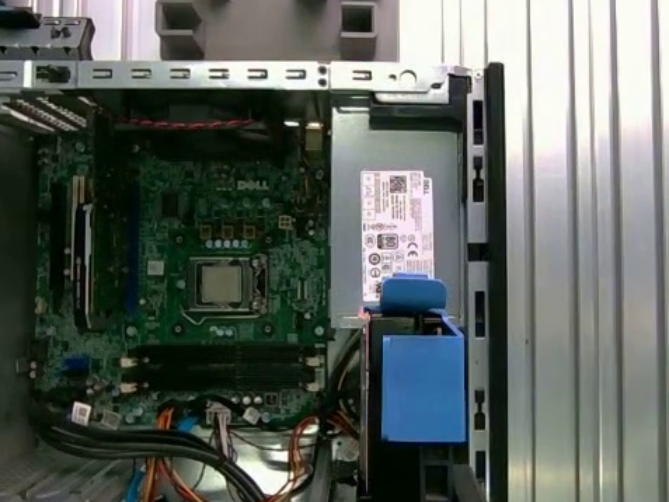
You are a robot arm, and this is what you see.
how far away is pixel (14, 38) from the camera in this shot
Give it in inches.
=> about 14.4 in
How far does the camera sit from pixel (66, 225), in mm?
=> about 474 mm
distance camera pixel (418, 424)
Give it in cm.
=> about 12.0 cm
